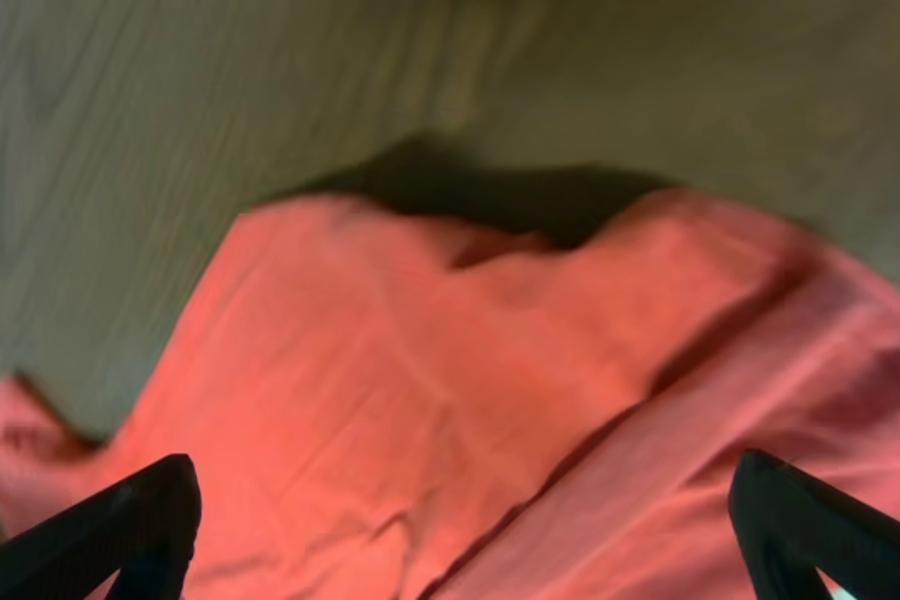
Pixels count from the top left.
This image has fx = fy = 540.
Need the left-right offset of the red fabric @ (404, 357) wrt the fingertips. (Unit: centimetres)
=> 3.1 centimetres left to line up with the red fabric @ (404, 357).
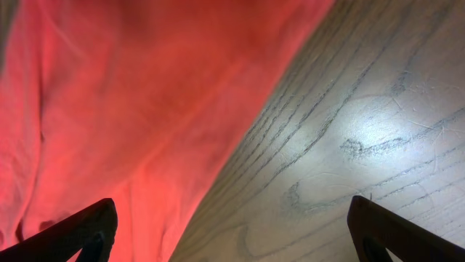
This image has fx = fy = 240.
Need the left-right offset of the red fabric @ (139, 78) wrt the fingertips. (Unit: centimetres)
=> 7.0 centimetres left to line up with the red fabric @ (139, 78).
